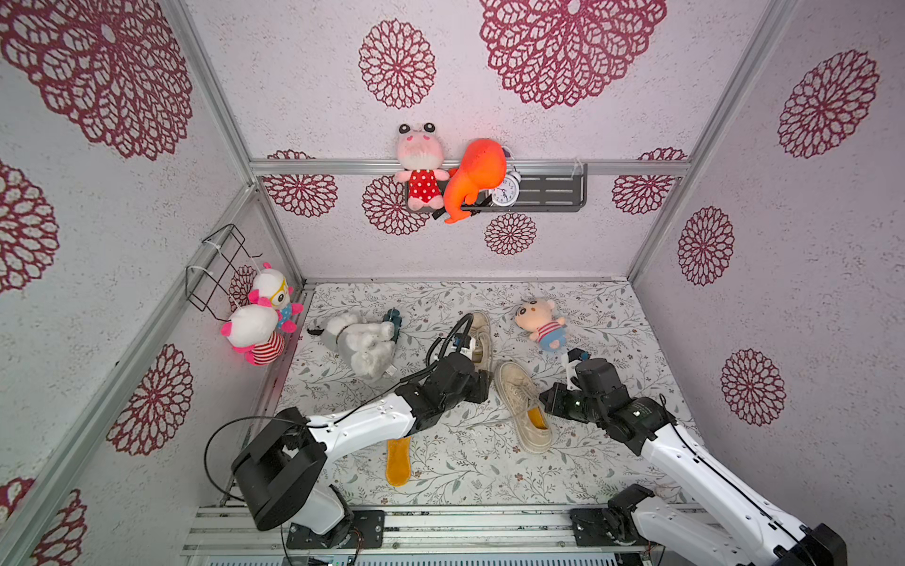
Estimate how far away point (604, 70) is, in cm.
79.5
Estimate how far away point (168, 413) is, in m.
0.703
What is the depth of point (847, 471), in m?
0.602
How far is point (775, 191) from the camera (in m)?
0.729
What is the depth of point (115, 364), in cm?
58.8
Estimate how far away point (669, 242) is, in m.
1.085
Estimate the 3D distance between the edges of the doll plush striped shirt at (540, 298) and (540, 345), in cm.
14.4
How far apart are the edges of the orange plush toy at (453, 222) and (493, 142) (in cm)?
21.4
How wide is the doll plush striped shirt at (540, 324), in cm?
14.4
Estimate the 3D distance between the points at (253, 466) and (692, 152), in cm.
118.8
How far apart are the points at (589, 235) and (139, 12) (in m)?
1.175
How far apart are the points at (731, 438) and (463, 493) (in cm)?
66.0
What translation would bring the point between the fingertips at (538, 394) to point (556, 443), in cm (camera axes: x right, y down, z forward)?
6.2, 14.0, 6.9
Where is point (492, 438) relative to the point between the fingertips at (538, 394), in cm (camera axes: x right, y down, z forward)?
-9.6, 13.1, 7.7
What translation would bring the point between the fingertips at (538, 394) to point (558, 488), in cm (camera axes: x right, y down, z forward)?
4.7, 22.0, 0.3
